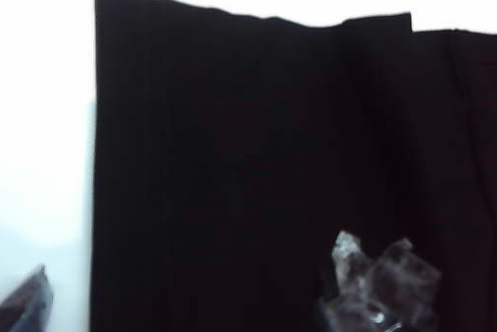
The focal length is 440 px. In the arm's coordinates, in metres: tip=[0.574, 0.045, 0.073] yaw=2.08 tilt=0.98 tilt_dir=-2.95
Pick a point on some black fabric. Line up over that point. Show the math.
Black fabric: pixel (256, 137)
Where the gripper would land: (141, 287)
Gap right in the image ≈ 0.034 m
Gap up in the image ≈ 0.046 m
Image right, in the arm's axes = (cos(yaw), sin(yaw)) = (cos(2.08), sin(2.08)) = (-0.487, 0.873)
Image up, in the arm's axes = (-sin(yaw), cos(yaw)) = (-0.873, -0.487)
Move = gap right * image right + gap up * image up = 0.034 * (-0.487, 0.873) + 0.046 * (-0.873, -0.487) = (-0.057, 0.007) m
New position = tip + move = (0.574, 0.045) + (-0.057, 0.007) = (0.517, 0.052) m
Length of the move = sqrt((-0.057)^2 + 0.007^2) = 0.057 m
Lined up to begin with (within 0.02 m)? 0.057 >= 0.02, so no
